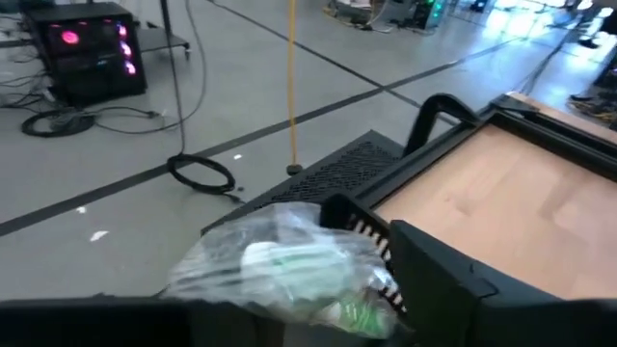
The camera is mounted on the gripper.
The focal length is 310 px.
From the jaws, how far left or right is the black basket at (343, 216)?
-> right: 0.012 m
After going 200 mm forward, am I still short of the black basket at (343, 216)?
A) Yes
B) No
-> B) No
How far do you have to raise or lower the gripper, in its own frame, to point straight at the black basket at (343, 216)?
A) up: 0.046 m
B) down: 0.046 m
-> B) down: 0.046 m
